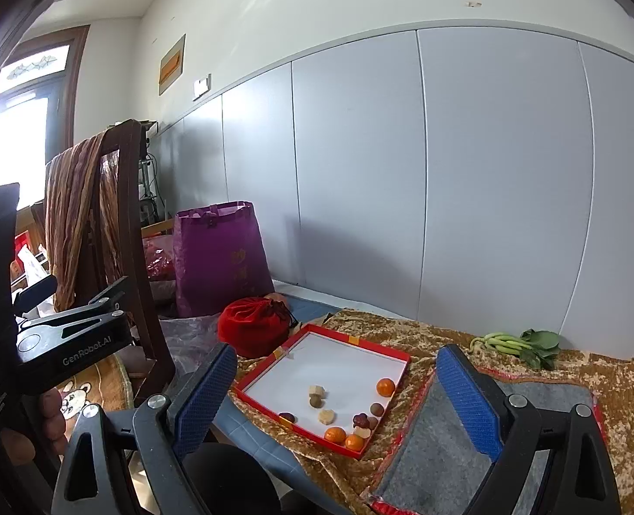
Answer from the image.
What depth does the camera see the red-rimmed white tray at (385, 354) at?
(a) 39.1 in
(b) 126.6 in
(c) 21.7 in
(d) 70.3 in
c
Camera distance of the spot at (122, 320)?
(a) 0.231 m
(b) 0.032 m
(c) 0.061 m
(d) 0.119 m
d
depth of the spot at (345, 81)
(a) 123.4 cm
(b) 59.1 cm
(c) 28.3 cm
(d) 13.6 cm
b
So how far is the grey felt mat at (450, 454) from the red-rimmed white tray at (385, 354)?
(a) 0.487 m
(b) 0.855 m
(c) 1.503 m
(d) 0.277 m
d
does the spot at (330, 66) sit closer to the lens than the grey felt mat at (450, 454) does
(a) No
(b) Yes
a
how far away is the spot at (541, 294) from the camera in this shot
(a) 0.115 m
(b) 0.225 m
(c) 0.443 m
c
